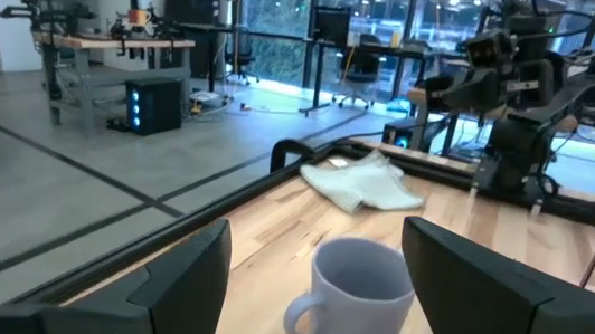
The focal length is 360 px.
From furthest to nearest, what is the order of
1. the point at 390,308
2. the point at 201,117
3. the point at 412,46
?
the point at 201,117
the point at 412,46
the point at 390,308

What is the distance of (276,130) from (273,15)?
227.4cm

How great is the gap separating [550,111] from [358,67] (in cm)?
383.5

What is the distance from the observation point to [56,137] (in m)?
2.978

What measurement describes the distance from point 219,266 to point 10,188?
2704 millimetres

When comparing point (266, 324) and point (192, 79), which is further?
point (192, 79)

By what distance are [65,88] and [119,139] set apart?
0.729m

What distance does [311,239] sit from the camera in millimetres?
519

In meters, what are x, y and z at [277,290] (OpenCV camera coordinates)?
(-0.023, 0.142, 0.411)

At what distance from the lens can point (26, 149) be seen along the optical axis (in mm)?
2717

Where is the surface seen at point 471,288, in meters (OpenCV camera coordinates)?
(0.035, 0.025, 0.075)

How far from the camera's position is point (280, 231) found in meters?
0.530

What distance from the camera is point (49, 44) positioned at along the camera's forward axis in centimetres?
293.1

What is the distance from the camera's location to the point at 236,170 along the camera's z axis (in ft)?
9.009

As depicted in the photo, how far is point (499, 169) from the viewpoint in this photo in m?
0.715

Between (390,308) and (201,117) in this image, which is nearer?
(390,308)

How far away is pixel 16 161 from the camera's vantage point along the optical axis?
2493mm

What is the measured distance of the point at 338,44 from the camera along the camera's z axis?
12.334 feet

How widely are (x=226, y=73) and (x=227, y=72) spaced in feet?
0.077

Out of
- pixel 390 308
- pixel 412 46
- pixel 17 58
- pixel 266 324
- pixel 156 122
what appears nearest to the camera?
pixel 390 308

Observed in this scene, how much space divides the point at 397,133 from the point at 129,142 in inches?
87.04

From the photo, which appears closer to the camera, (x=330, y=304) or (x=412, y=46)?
(x=330, y=304)

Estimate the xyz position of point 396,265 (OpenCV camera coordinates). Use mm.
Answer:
(90, 90, 333)
